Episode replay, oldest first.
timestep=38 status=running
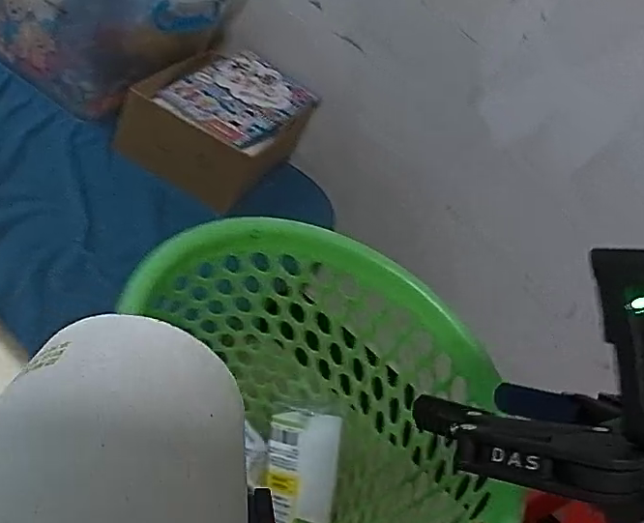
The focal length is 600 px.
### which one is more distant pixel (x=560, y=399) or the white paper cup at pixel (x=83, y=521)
pixel (x=560, y=399)

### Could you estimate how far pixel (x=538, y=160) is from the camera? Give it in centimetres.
85.6 centimetres

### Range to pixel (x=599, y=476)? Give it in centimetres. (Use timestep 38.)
20.7 centimetres

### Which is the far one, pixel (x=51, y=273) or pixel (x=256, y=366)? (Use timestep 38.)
pixel (x=51, y=273)

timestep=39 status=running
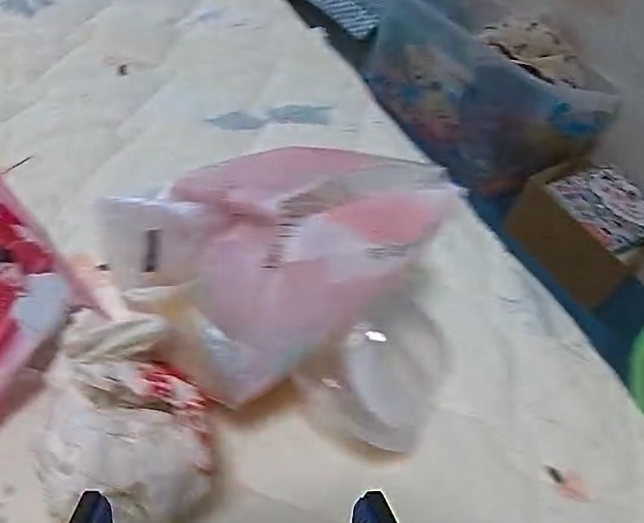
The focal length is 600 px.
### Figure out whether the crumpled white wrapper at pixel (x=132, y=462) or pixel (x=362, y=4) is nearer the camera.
the crumpled white wrapper at pixel (x=132, y=462)

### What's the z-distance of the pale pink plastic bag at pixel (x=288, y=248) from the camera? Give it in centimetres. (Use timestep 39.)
17.8 centimetres

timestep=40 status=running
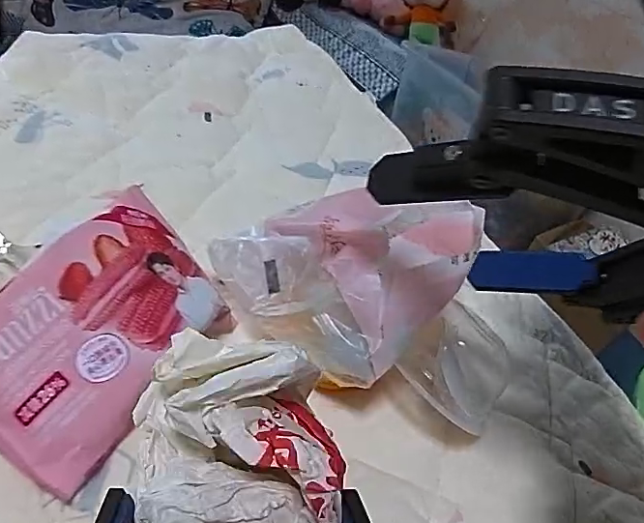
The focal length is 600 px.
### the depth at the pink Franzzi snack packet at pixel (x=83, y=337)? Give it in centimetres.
19.5 centimetres

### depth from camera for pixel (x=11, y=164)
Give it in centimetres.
31.0 centimetres

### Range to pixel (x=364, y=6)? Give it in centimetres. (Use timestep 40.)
145.9 centimetres

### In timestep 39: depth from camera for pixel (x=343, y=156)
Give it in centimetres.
22.0 centimetres

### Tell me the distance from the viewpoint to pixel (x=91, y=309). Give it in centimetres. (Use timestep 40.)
20.1 centimetres

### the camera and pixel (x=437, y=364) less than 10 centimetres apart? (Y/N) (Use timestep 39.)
N

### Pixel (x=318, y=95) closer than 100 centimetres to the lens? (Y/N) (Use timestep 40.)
Y

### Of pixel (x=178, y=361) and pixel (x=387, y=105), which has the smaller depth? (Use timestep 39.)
pixel (x=178, y=361)

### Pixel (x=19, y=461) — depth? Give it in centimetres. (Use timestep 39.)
16.3 centimetres

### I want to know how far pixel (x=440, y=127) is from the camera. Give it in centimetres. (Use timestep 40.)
112.0 centimetres

